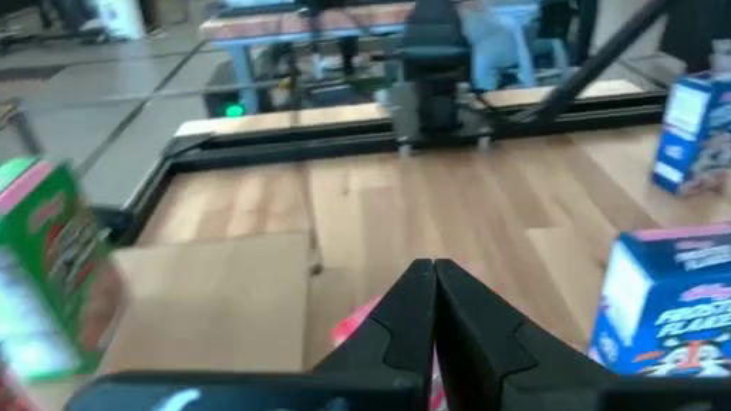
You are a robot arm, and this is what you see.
The spot at column 57, row 239 is how far from the spot at column 555, row 63 in centimeters?
177.9 centimetres
Next, the distance between the spot at column 130, row 31 and the spot at column 592, row 394. (Unit: centimeters)
579.4 centimetres
Depth of the spot at column 592, row 394 from the viewer in centimeters?
3.8 centimetres
